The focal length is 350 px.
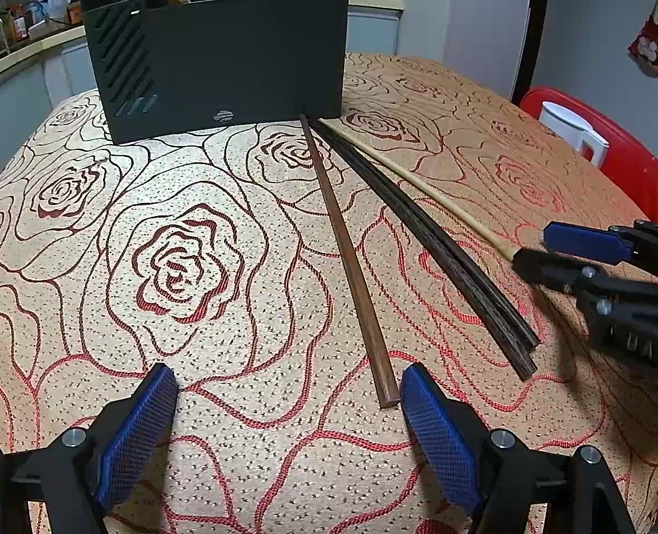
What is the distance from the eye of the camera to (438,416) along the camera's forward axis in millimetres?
87

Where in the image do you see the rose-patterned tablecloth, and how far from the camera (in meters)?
[186, 267], 0.154 meters

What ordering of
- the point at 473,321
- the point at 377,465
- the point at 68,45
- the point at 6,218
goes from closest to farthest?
the point at 377,465 < the point at 473,321 < the point at 6,218 < the point at 68,45

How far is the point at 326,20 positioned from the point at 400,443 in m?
0.28

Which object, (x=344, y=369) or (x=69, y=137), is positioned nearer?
(x=344, y=369)

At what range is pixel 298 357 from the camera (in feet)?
0.42

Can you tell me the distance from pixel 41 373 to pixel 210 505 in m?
0.09

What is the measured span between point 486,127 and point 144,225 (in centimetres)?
34.2

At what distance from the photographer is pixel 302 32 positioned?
0.23 m

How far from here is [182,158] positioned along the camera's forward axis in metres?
0.23

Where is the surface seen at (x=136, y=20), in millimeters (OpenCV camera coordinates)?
(-135, -187, 178)

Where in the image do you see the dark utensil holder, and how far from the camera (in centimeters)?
(231, 65), 23.1 centimeters

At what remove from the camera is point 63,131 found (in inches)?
10.99

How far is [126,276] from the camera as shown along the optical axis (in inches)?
5.79

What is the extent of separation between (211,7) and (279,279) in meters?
0.21

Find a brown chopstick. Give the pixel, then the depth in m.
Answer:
[345, 256], 0.167 m

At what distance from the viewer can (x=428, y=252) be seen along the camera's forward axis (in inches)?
6.92

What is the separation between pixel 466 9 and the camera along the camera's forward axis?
2.341 ft

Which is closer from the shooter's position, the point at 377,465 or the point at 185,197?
the point at 377,465

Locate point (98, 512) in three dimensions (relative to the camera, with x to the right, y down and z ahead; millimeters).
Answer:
(-45, 50, 45)
